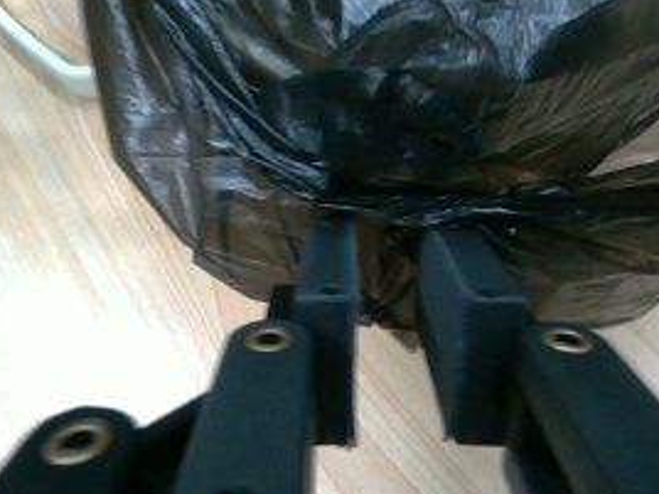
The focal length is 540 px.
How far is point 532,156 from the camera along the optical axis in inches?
3.60

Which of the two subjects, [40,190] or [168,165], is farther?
[40,190]

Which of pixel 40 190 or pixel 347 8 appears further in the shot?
pixel 40 190

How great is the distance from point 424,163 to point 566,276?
0.124 feet

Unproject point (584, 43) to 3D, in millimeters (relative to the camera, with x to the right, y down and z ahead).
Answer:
(42, -33, 86)

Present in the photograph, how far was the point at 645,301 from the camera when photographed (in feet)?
0.402

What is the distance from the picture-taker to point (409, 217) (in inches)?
3.84

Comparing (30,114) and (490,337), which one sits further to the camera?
(30,114)

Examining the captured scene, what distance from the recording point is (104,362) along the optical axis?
0.226m

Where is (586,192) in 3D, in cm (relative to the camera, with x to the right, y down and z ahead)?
(4.5, -1.0, 9.3)

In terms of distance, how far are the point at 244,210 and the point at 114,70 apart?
1.76 inches

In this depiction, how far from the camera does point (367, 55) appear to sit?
92 millimetres

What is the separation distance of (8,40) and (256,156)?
0.308 metres

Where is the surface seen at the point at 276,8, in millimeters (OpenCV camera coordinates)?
(-10, -45, 100)

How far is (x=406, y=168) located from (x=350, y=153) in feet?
0.034

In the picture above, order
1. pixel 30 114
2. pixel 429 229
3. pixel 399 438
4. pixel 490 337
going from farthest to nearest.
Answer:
pixel 30 114 > pixel 399 438 > pixel 429 229 > pixel 490 337

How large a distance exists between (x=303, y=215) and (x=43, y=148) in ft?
0.769

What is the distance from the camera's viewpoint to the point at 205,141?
0.363ft

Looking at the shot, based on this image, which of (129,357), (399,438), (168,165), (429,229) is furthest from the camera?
(129,357)

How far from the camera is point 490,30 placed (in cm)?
8.9

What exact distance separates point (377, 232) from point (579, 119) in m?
0.041

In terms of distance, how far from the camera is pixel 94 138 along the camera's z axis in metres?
0.281

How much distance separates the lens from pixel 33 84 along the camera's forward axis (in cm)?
30.5
